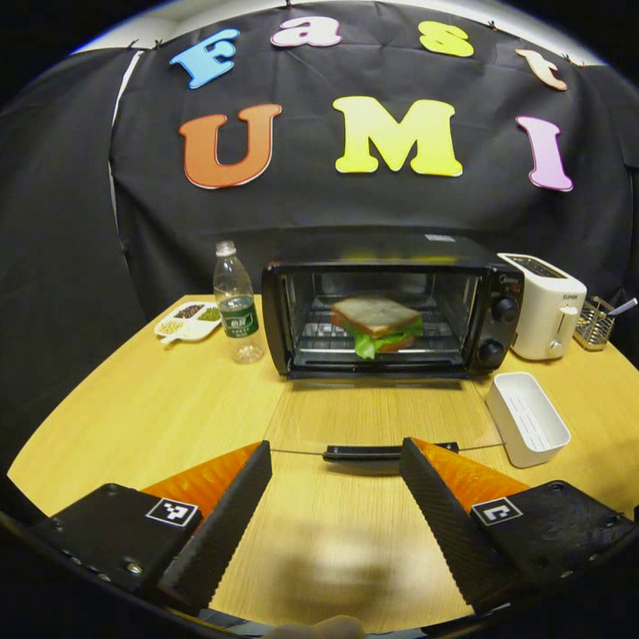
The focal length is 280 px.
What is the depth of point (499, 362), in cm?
34.7
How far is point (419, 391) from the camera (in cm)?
36.7
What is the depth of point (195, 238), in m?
0.697
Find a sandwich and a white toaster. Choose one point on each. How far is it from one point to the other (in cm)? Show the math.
Sandwich: pixel (380, 322), depth ≈ 37.1 cm
White toaster: pixel (553, 289), depth ≈ 33.5 cm
Gap in the image plane ≈ 27.5 cm
Depth gap = 37.1 - 33.5 = 3.6 cm
Distance = √(gap in the image plane² + depth gap²) = √(27.5² + 3.6²) = 27.7 cm
